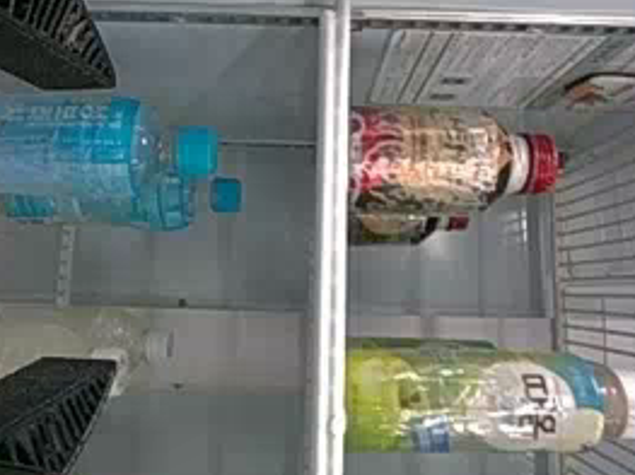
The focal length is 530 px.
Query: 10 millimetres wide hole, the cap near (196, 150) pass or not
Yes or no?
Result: no
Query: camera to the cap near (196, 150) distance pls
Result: Around 319 millimetres.
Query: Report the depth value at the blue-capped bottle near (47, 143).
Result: The blue-capped bottle near (47, 143) sits about 308 millimetres away.
